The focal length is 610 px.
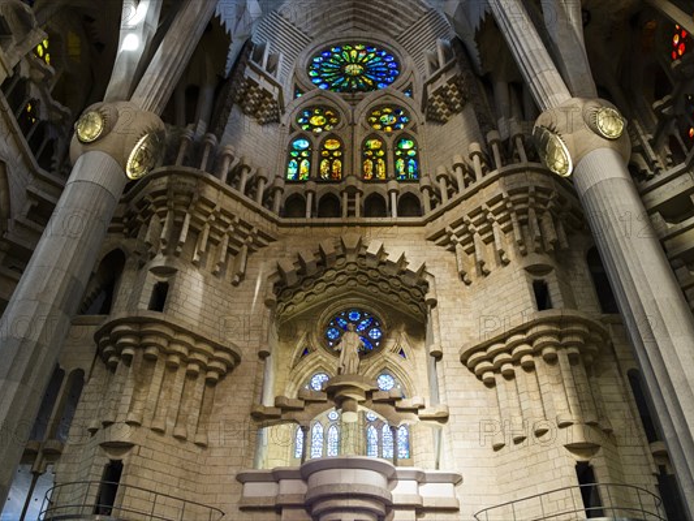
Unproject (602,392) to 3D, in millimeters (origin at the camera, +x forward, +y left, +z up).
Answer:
(11552, -4801, -2487)

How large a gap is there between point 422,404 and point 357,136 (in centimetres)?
943

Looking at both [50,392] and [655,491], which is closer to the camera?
[655,491]

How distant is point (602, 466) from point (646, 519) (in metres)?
1.00

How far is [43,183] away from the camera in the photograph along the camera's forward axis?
47.5 feet

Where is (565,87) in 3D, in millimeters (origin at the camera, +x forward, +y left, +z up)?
(11278, -4018, 3169)

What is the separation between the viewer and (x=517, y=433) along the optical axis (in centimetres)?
1107

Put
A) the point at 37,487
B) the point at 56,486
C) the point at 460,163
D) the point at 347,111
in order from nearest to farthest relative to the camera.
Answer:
the point at 56,486 < the point at 37,487 < the point at 460,163 < the point at 347,111

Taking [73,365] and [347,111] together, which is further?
[347,111]

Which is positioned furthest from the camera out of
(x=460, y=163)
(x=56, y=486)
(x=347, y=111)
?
(x=347, y=111)

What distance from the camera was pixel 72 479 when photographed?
426 inches

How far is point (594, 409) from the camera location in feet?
35.7

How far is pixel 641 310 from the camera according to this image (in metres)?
8.13

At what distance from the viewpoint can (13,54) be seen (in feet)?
41.1

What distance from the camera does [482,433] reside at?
11.6 metres

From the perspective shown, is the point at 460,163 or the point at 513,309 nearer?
the point at 513,309

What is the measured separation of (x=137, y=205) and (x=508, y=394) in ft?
29.9

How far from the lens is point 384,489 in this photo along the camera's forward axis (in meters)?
10.6

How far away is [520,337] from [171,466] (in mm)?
6848

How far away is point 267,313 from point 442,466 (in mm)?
5002

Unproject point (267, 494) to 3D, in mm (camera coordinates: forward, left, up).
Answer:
(11030, 1428, -4201)

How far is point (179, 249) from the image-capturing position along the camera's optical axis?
1331cm

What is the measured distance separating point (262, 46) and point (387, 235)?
8.78 metres
